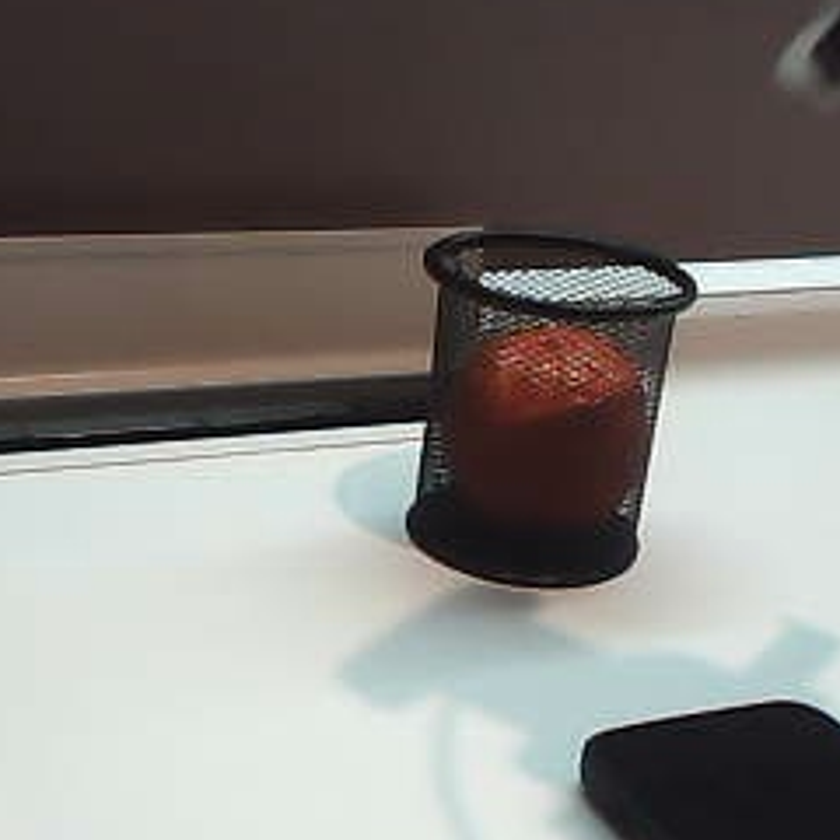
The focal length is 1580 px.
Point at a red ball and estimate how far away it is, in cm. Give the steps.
Pixel: (547, 421)
Endpoints: (442, 427), (649, 427)
Size in the image = 649 - 442 = 207 px
Physical size ≈ 6.9 cm
Distance = focal length * physical size / size in the image = 1580 * 6.9 / 207 = 52.7 cm
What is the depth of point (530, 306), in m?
0.508
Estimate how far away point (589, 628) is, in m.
0.508
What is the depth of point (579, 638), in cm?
50.2
